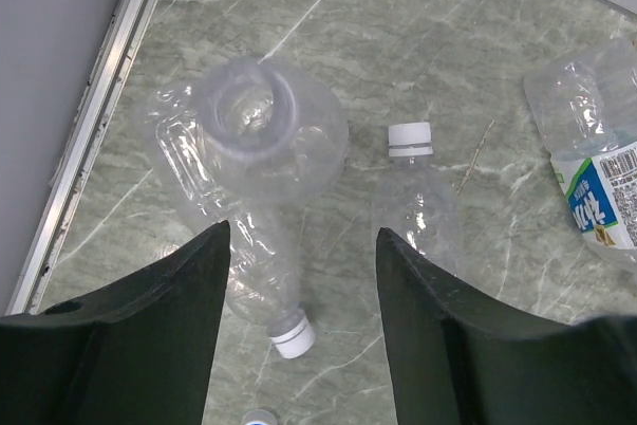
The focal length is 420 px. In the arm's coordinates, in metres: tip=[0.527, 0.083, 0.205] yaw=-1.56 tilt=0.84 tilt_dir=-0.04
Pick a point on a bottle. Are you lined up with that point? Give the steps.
Bottle: pixel (412, 201)
Spot straight below the gripper: (302, 198)
Error right in the picture ≈ 0.080 m
Error up in the picture ≈ 0.001 m
Picture right, in the arm's axes = (cos(yaw), sin(yaw)) = (cos(-1.56), sin(-1.56)) = (0.011, -1.000)
Picture up, in the arm's axes = (-sin(yaw), cos(yaw)) = (1.000, 0.011)
Move = error right × picture right + error up × picture up = 0.080 × (0.011, -1.000) + 0.001 × (1.000, 0.011) = (0.002, -0.080) m
Goal = tip + move = (0.527, 0.083) + (0.002, -0.080) = (0.529, 0.003) m
Length of the move = √(0.002² + (-0.080)²) = 0.080 m
Lined up (within 0.02 m)? 0.080 ≥ 0.02, so no
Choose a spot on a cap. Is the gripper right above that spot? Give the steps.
Cap: pixel (410, 140)
Spot straight below the gripper: (302, 198)
Error right in the picture ≈ 0.073 m
Error up in the picture ≈ 0.044 m
Picture right, in the arm's axes = (cos(yaw), sin(yaw)) = (cos(-1.56), sin(-1.56)) = (0.011, -1.000)
Picture up, in the arm's axes = (-sin(yaw), cos(yaw)) = (1.000, 0.011)
Move = error right × picture right + error up × picture up = 0.073 × (0.011, -1.000) + 0.044 × (1.000, 0.011) = (0.045, -0.073) m
Goal = tip + move = (0.527, 0.083) + (0.045, -0.073) = (0.572, 0.010) m
Length of the move = √(0.045² + (-0.073)²) = 0.086 m
Lined up (within 0.02 m)? 0.086 ≥ 0.02, so no
